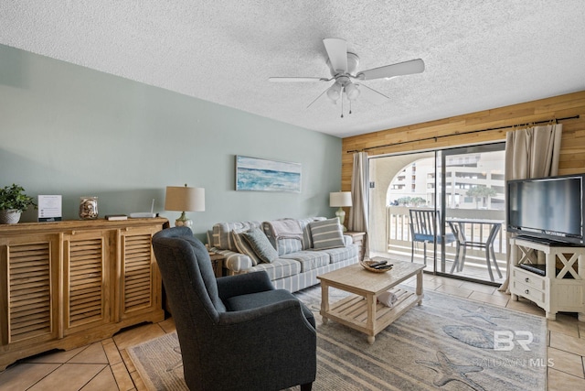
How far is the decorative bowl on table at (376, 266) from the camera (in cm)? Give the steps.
Edges: (360, 263), (393, 265)
Physical size ≈ 34.5 cm
Apparent size = √((393 − 360)² + (265 − 263)²) = 33 px
Focal length ≈ 260 px
Depth = focal length × physical size / apparent size = 260 × 34.5 / 33 = 271.8 cm
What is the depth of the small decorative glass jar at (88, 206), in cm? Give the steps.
Edges: (88, 196), (88, 219)
Physical size ≈ 21.0 cm
Apparent size = 219 − 196 = 23 px
Depth = focal length × physical size / apparent size = 260 × 21.0 / 23 = 237.4 cm
